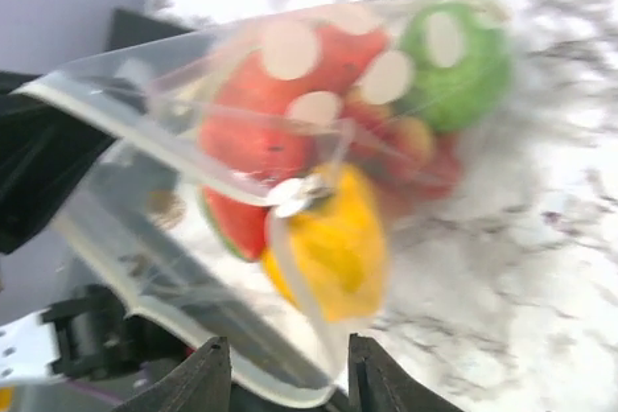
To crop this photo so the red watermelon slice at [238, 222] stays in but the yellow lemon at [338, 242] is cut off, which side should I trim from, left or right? right
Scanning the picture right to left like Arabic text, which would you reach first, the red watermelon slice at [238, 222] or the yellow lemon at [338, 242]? the yellow lemon
